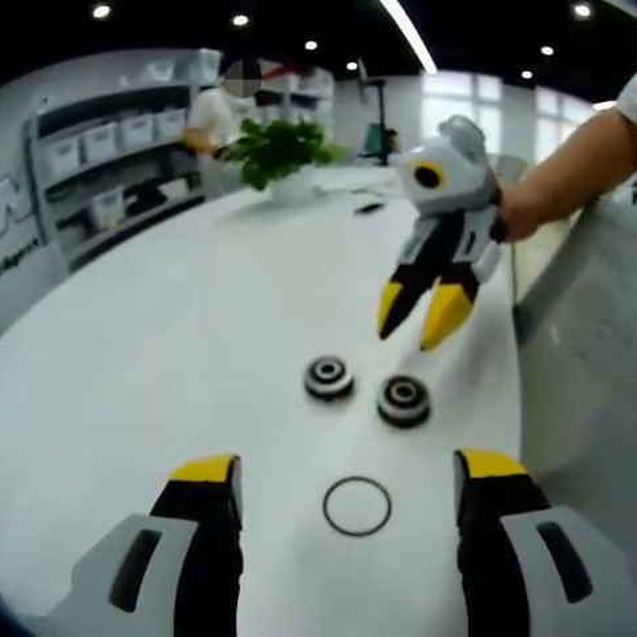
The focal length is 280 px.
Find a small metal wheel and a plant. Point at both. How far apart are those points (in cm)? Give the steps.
Small metal wheel: at (328, 378), depth ≈ 22.3 cm
Plant: at (272, 151), depth ≈ 67.5 cm
Difference across the image ≈ 56.7 cm
Depth difference = 67.5 − 22.3 = 45.2 cm
Total distance = √(difference across the image² + depth difference²) = √(56.7² + 45.2²) = 72.5 cm
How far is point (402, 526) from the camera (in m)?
0.142
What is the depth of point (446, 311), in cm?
17.9
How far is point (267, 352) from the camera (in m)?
0.280
